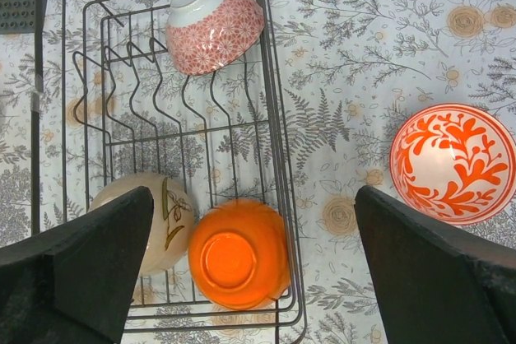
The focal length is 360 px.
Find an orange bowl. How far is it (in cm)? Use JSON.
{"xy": [238, 257], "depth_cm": 33.2}
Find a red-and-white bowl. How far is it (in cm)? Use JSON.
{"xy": [453, 152], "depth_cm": 37.2}
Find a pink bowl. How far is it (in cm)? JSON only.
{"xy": [216, 15], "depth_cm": 34.3}
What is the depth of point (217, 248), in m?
0.336
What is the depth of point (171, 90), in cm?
45.9
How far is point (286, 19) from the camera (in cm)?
44.6
